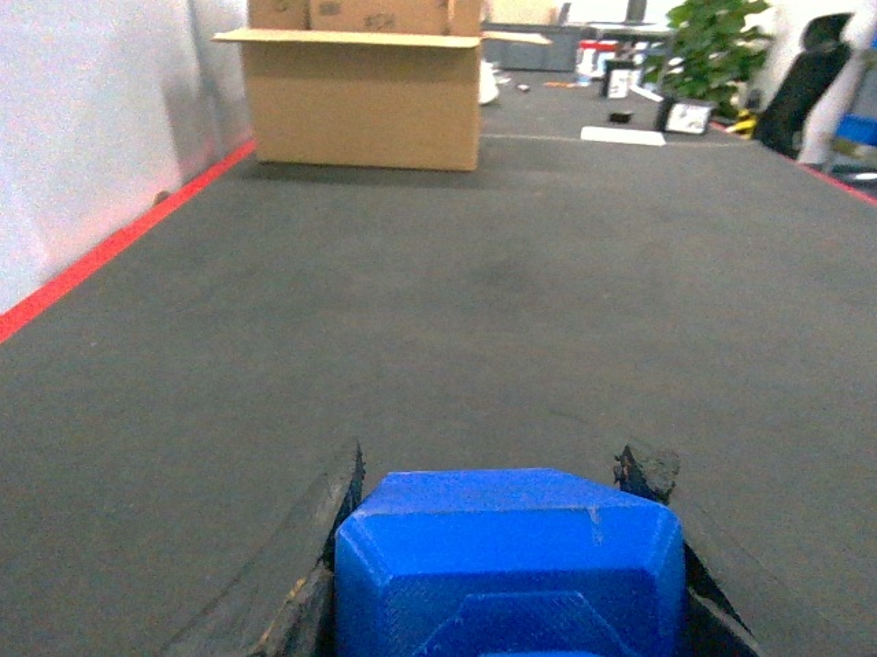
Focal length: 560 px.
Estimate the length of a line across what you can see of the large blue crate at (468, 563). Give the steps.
True size ≈ 4.3 cm
Edges: (336, 563), (683, 563)
Apparent size = 683 − 336 = 347 px
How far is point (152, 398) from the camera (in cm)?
49.9
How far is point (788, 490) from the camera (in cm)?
42.5
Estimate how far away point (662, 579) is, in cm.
6.4
